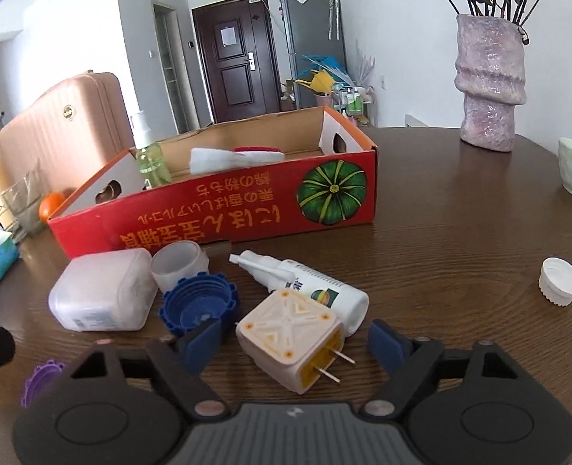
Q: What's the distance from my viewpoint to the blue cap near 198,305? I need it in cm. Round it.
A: 19 cm
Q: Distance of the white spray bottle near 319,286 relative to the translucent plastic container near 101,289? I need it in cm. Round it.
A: 15 cm
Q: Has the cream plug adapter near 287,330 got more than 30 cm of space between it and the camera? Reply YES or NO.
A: NO
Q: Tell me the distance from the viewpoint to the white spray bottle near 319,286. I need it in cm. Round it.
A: 16 cm
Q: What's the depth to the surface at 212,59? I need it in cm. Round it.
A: 390 cm
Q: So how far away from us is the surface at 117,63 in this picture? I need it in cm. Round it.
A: 201 cm
